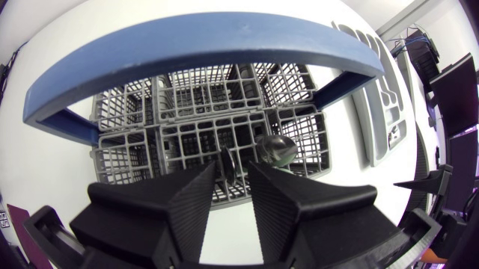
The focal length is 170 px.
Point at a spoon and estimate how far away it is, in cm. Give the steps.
Location: (276, 150)
Endpoints: (257, 151), (297, 151)
Apparent size = 297 - 257 = 40 px
Real size ≈ 3.1 cm
Depth = focal length × real size / apparent size = 170 × 3.1 / 40 = 13.2 cm
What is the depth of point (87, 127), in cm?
9.9
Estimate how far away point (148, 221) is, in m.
0.039
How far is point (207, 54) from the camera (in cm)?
3.9
